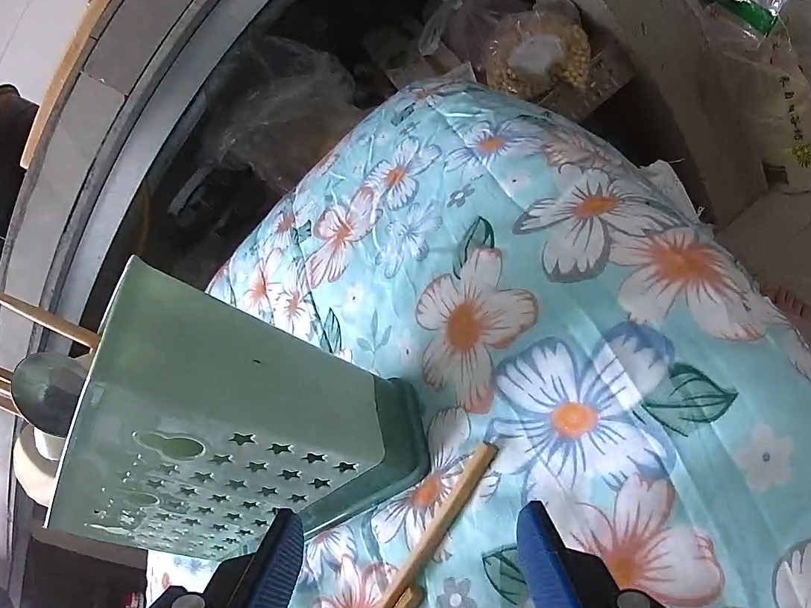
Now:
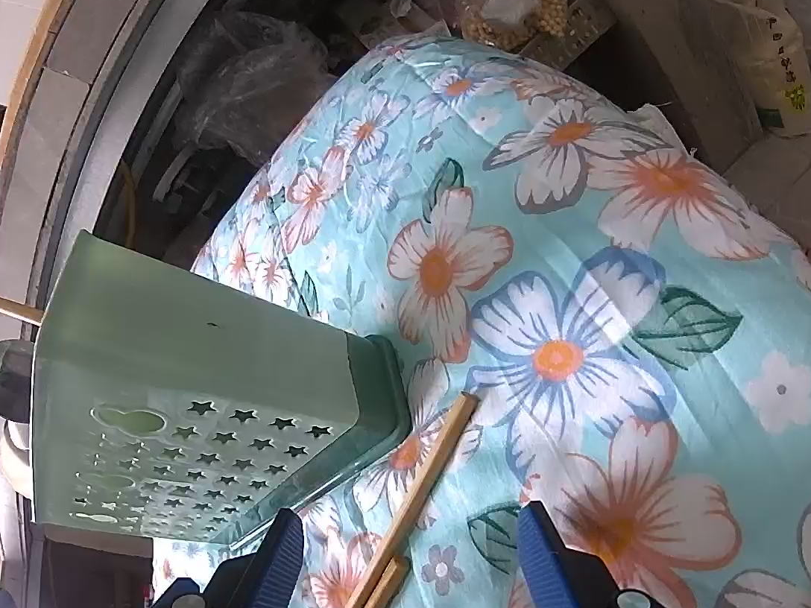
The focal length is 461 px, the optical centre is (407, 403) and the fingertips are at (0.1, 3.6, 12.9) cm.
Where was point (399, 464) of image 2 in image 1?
[419, 502]
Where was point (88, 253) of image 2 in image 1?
[141, 280]
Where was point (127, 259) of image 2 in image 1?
[178, 290]
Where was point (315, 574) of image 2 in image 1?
[327, 598]
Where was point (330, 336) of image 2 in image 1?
[359, 378]
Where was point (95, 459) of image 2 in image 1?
[125, 476]
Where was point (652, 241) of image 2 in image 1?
[665, 318]
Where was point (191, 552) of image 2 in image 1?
[194, 568]
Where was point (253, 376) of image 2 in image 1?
[290, 412]
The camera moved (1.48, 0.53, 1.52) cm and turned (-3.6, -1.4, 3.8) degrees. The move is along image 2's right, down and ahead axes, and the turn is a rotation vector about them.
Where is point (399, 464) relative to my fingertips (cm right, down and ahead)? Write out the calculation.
Same point in image 1: (419, 502)
Lens distortion: small
Without the rotation = (419, 502) rotated by (3.6, 1.4, -3.8) degrees = (436, 471)
Shift in x = 436 - 399 = 37 px
Pixels from centre = 436 - 407 = 29 px
Depth = (focal length * move right - pixels from centre * move ahead) / shift = (461 * 1.48 - 29 * 1.52) / 37 = (682.28 - 44.08) / 37 = 638.2 / 37 = 17.2 cm
Right of the camera = (x - centre x) * depth / focal length = (399 - 407) * 17.2 / 461 = -0.3 cm
Down from the camera = (y - centre y) * depth / focal length = (464 - 403) * 17.2 / 461 = 2.3 cm
From the fingertips = (right, down, depth) - fingertips = (-0.3, 2.3, 17.2) - (0.1, 3.6, 12.9) = (-0.4, -1.3, 4.3) cm
Between the fingers? no
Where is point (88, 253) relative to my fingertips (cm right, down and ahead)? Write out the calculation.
Same point in image 1: (141, 280)
Lens distortion: too large to triangulate
Depth by eye ≈ 12.2 cm
Right of the camera ≈ -10.8 cm
Down from the camera ≈ -5.1 cm
From the fingertips = (right, down, depth) - fingertips = (-10.8, -5.1, 12.2) - (0.1, 3.6, 12.9) = (-10.9, -8.7, -0.7) cm
Between the fingers? no
